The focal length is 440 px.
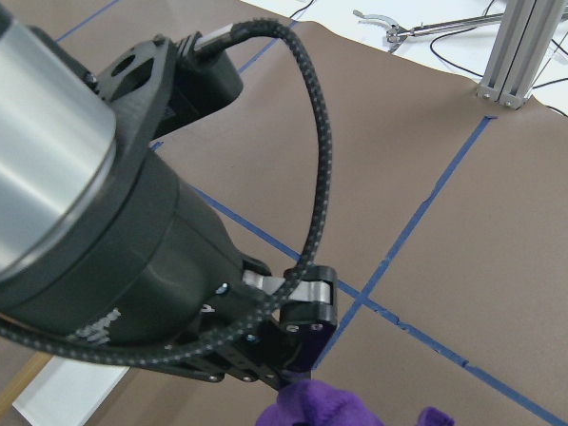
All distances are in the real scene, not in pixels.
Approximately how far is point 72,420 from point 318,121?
0.473 m

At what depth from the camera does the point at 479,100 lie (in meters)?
0.669

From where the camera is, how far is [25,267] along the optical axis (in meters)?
0.137

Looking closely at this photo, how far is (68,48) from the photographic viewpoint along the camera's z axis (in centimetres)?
88.7

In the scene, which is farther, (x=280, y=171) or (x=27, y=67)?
(x=280, y=171)

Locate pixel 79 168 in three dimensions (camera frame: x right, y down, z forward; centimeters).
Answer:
(-6.3, -1.4, 13.5)

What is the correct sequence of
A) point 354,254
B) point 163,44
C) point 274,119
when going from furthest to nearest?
point 274,119
point 354,254
point 163,44

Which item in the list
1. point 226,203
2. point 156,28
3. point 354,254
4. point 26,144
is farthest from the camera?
point 156,28

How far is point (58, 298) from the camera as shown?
5.74 inches

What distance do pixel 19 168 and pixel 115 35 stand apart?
0.884m

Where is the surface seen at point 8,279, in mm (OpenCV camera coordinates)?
(-87, 21, 137)

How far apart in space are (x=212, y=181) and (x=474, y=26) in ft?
2.127

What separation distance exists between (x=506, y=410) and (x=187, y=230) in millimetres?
421

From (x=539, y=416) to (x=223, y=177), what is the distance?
0.479m

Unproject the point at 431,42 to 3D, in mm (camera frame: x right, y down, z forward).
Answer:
(305, -354, 913)

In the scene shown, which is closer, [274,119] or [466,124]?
[466,124]

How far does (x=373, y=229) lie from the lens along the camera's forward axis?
1.877ft

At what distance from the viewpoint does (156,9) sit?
3.023ft

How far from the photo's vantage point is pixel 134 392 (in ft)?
1.622

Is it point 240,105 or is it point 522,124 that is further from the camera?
point 240,105

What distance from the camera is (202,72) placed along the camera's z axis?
7.75 inches

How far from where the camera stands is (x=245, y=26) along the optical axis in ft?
0.589

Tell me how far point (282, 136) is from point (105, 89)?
50.6 centimetres
